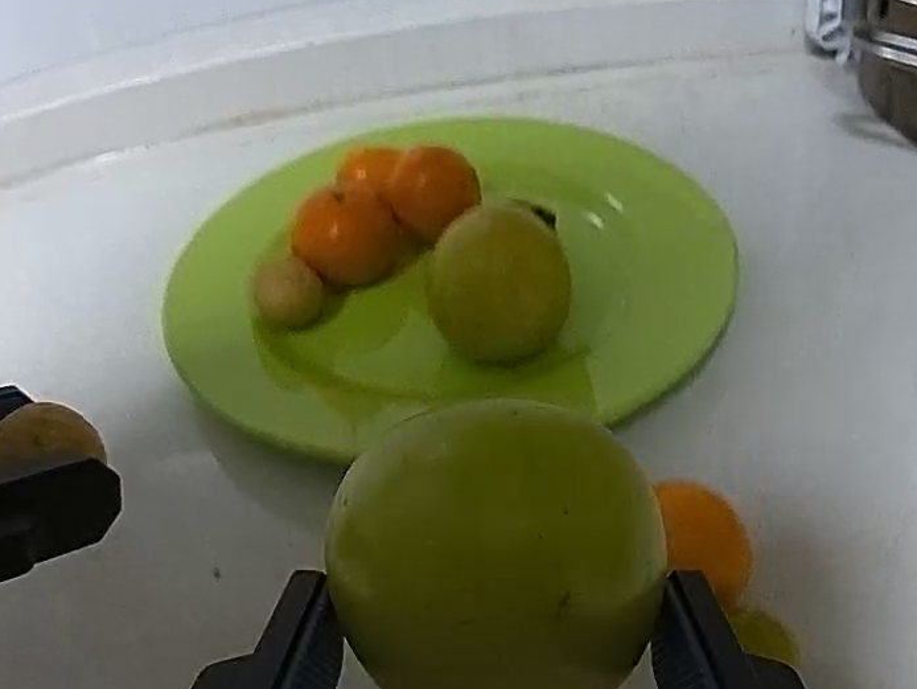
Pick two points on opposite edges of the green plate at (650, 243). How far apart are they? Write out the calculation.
Physical size ≈ 21.9 cm
Edges: (163, 323), (733, 240)
Size in pixels = √((733 - 163)² + (323 - 240)²) = 576 px
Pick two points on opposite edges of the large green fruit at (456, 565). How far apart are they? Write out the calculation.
Physical size ≈ 4.6 cm
Edges: (327, 565), (665, 565)
Size in pixels = 665 - 327 = 338 px
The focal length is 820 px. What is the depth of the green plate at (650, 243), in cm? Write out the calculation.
Distance = focal length × physical size / size in pixels = 820 × 21.9 / 576 = 31.2 cm
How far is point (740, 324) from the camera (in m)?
0.295
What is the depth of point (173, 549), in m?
0.234
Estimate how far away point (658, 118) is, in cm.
43.0
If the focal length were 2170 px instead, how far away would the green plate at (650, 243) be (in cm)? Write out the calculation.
Distance = focal length × physical size / size in pixels = 2170 × 21.9 / 576 = 82.5 cm
